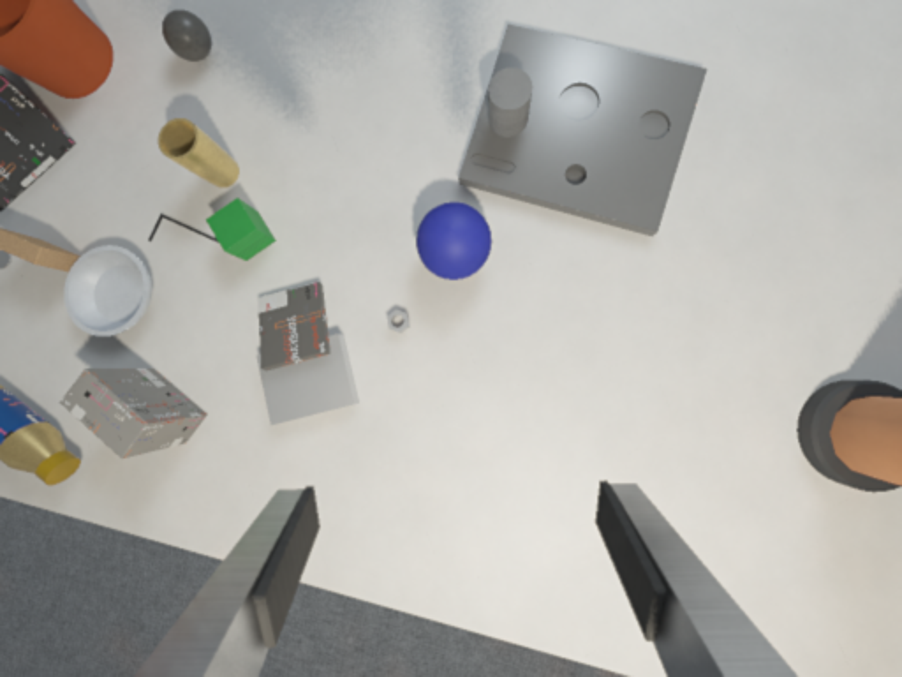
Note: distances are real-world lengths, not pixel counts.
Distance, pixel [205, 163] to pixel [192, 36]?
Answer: 14 centimetres
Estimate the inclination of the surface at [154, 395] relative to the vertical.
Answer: 0 deg
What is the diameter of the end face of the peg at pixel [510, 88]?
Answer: 4 centimetres
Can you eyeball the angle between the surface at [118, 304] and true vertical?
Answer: 90 deg
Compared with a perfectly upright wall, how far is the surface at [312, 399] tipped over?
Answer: 90 deg
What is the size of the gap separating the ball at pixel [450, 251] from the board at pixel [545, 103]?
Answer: 3 centimetres
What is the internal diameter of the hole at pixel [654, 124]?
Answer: 3 centimetres
